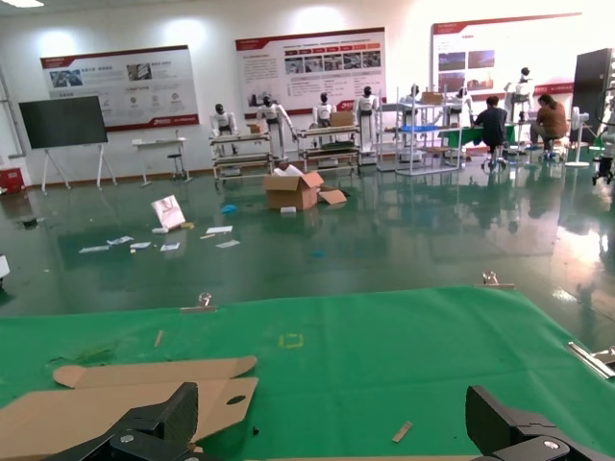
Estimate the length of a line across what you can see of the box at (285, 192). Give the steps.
Real size ≈ 60.1 cm
Edge pixels: (267, 194), (316, 189)
Size in pixels = √((316 - 267)² + (194 - 189)²) = 49 px
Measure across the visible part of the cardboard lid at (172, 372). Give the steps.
Real size ≈ 30.1 cm
Edge pixels: (54, 378), (252, 368)
Size in pixels = √((252 - 54)² + (378 - 368)²) = 198 px
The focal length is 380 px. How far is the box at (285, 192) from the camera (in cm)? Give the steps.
Depth = focal length × real size / size in pixels = 380 × 60.1 / 49 = 466.1 cm
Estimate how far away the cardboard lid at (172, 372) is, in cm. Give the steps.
Depth = focal length × real size / size in pixels = 380 × 30.1 / 198 = 57.8 cm
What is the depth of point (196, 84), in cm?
629.1
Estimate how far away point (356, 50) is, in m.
6.219
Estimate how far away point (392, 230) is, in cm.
366.3
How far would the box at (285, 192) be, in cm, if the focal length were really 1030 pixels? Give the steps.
Depth = focal length × real size / size in pixels = 1030 × 60.1 / 49 = 1263.3 cm
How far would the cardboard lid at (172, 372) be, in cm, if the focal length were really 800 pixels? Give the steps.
Depth = focal length × real size / size in pixels = 800 × 30.1 / 198 = 121.6 cm
